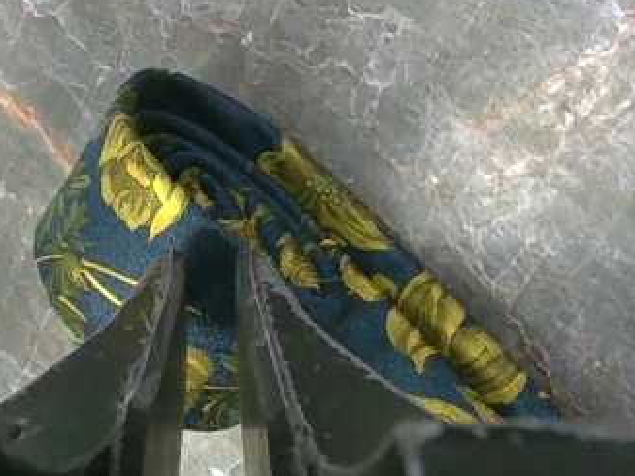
Prompt: How much farther from the camera is the spot at (241, 78) than the spot at (616, 179) in inches? Leave out the unit.
Response: 1.6

Prompt: The spot at (300, 296) and the spot at (371, 274): distance in inches? Leave out the unit.
Response: 0.7

Prompt: So how far away from us is the spot at (536, 61) in this picture in inches? Leave out the unit.
Response: 6.4

Prompt: Please report the distance between the lens and the spot at (401, 14). Measure in inches. Leave out the unit.
Response: 6.9

